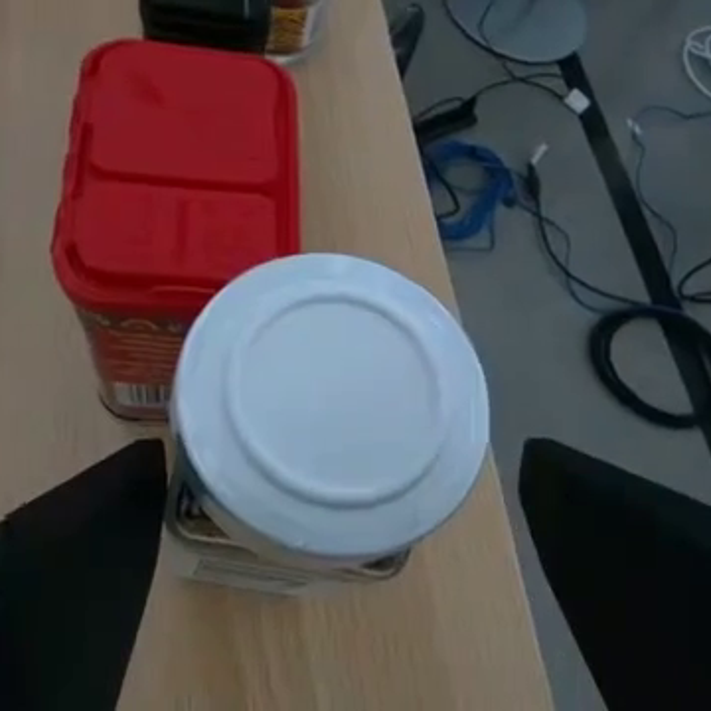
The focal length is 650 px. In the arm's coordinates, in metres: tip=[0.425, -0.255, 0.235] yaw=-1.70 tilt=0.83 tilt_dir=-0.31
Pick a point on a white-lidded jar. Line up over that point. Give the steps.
White-lidded jar: pixel (326, 403)
Where the gripper would land: (346, 468)
Offset right in the picture ≈ -0.009 m
Offset up in the picture ≈ 0.003 m
Picture right, in the arm's axes = (cos(yaw), sin(yaw)) = (cos(-1.70), sin(-1.70)) = (-0.129, -0.992)
Picture up, in the arm's axes = (-sin(yaw), cos(yaw)) = (0.992, -0.129)
Move = offset right · picture right + offset up · picture up = -0.009 · (-0.129, -0.992) + 0.003 · (0.992, -0.129) = (0.004, 0.009) m
Target = tip + move = (0.425, -0.255) + (0.004, 0.009) = (0.429, -0.246) m
Length of the move = √(0.004² + 0.009²) = 0.010 m
Lined up already (within 0.02 m)? 0.010 < 0.02, so yes
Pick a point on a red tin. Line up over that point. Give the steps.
Red tin: pixel (174, 188)
Where the gripper would land: (346, 468)
Offset right in the picture ≈ -0.034 m
Offset up in the picture ≈ 0.056 m
Picture right, in the arm's axes = (cos(yaw), sin(yaw)) = (cos(-1.70), sin(-1.70)) = (-0.129, -0.992)
Picture up, in the arm's axes = (-sin(yaw), cos(yaw)) = (0.992, -0.129)
Move = offset right · picture right + offset up · picture up = -0.034 · (-0.129, -0.992) + 0.056 · (0.992, -0.129) = (0.060, 0.027) m
Target = tip + move = (0.425, -0.255) + (0.060, 0.027) = (0.485, -0.228) m
Length of the move = √(0.060² + 0.027²) = 0.066 m
Lined up already (within 0.02 m)? 0.066 ≥ 0.02, so no
